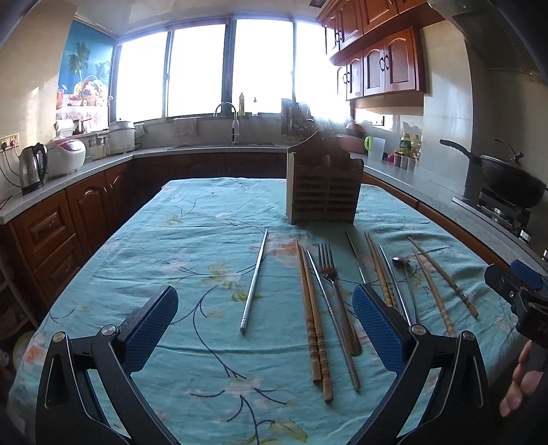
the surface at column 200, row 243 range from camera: 0.330 metres
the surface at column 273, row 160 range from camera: 1.372 metres
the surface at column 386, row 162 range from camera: 1.193 metres
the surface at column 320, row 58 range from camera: 1.580 metres
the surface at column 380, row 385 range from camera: 0.120 metres
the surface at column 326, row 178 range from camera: 0.376 metres
